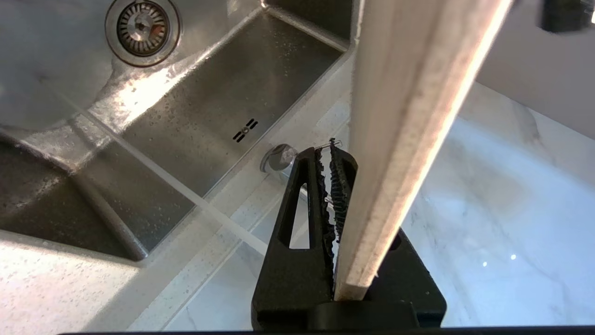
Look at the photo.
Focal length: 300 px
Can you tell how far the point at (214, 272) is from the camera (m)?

The point at (214, 272) sits about 0.504 meters away.

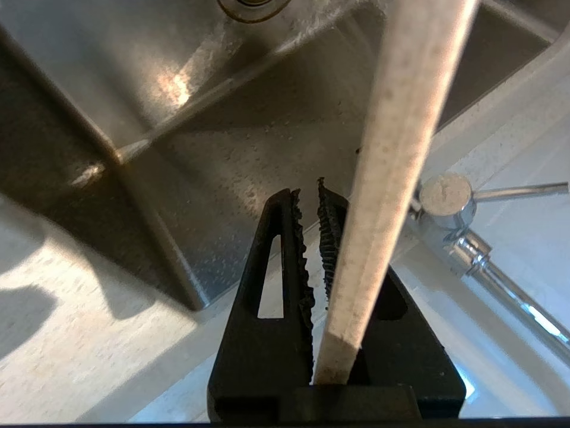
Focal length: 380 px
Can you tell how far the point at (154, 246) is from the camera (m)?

The point at (154, 246) sits about 0.368 meters away.

